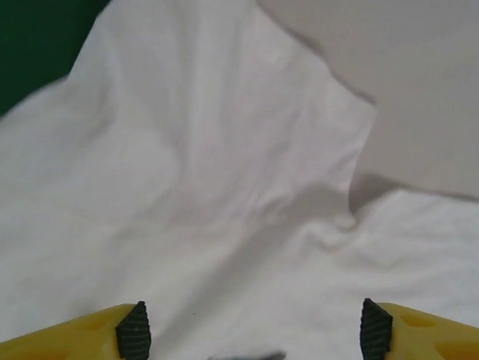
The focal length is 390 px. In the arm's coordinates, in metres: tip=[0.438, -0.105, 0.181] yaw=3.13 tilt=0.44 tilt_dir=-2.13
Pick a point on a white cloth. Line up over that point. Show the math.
White cloth: pixel (174, 178)
Going straight down, the gripper lands at: (192, 214)
Gap right in the picture: about -0.010 m
Gap up in the picture: about 0.024 m
Picture right, in the arm's axes = (cos(yaw), sin(yaw)) = (cos(3.13), sin(3.13)) = (-1.000, 0.012)
Picture up, in the arm's axes = (-sin(yaw), cos(yaw)) = (-0.012, -1.000)
Move = gap right * picture right + gap up * picture up = -0.010 * (-1.000, 0.012) + 0.024 * (-0.012, -1.000) = (0.010, -0.024) m
Goal = tip + move = (0.438, -0.105) + (0.010, -0.024) = (0.448, -0.129) m
Length of the move = sqrt(0.010^2 + (-0.024)^2) = 0.026 m
Lined up already (within 0.02 m)? 0.026 >= 0.02, so no
